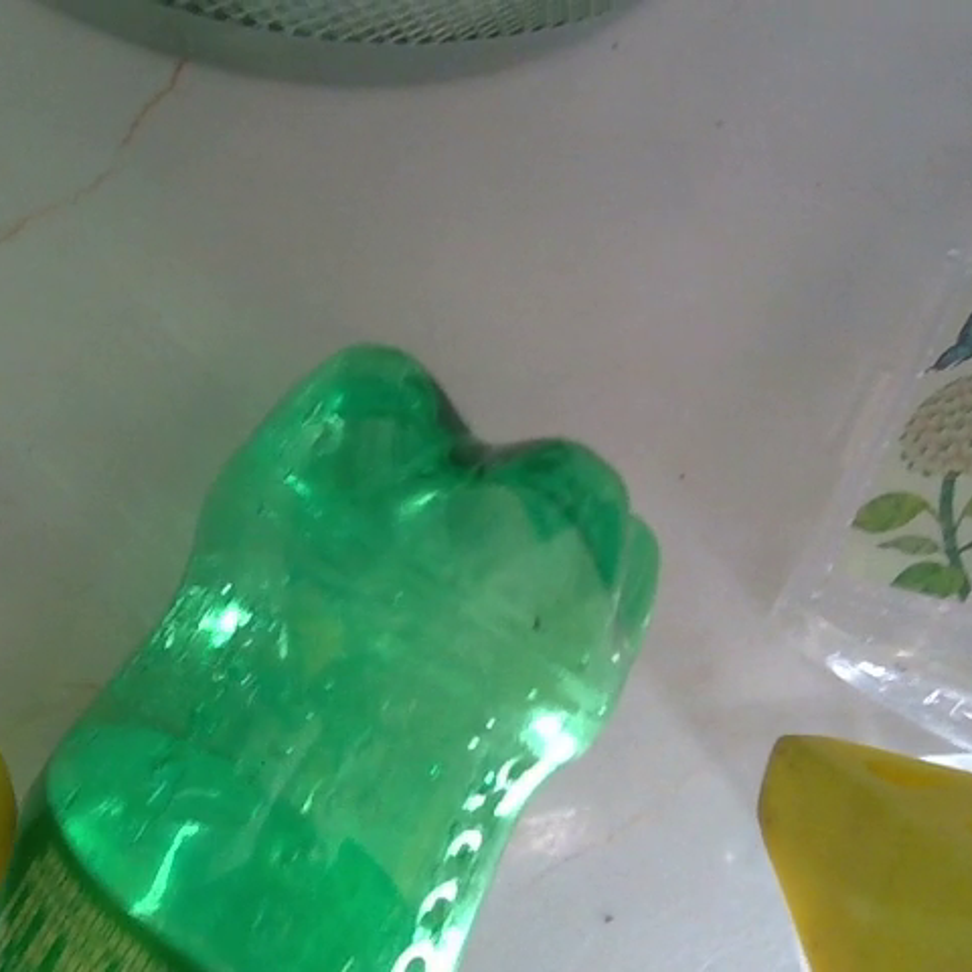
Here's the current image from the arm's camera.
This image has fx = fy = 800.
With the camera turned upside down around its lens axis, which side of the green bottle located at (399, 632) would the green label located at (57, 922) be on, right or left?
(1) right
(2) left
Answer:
(1) right
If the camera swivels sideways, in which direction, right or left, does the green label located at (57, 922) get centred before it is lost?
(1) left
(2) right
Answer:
(1) left
